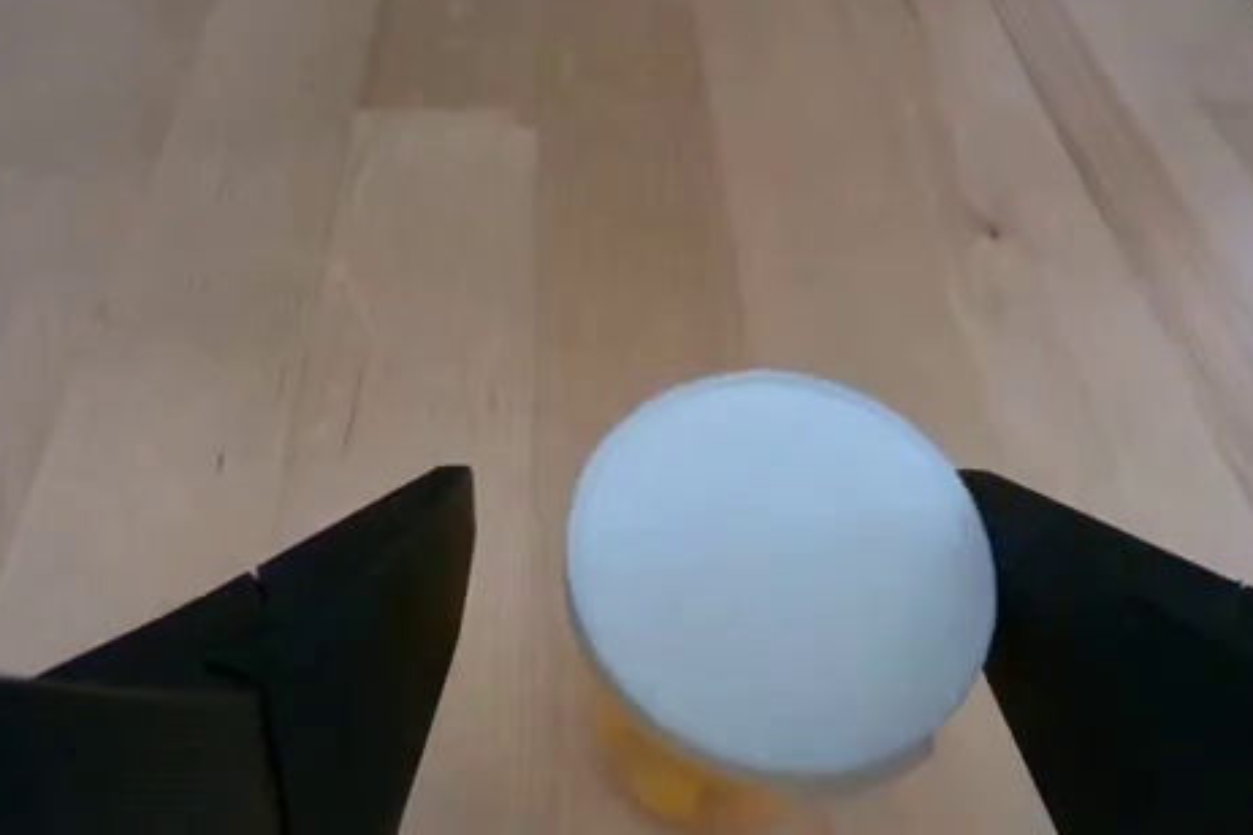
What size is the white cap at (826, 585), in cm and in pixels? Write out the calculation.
Physical size ≈ 4.4 cm
Opposite edges: (570, 530), (992, 621)
Apparent size = √((992 - 570)² + (621 - 530)²) = 432 px
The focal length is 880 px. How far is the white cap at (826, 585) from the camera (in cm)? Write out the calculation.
Distance = focal length · physical size / apparent size = 880 · 4.4 / 432 = 9.0 cm
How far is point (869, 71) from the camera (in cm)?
24.9
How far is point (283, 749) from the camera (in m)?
0.062
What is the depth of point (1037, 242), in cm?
21.2
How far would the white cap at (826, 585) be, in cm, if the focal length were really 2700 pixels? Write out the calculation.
Distance = focal length · physical size / apparent size = 2700 · 4.4 / 432 = 27.5 cm
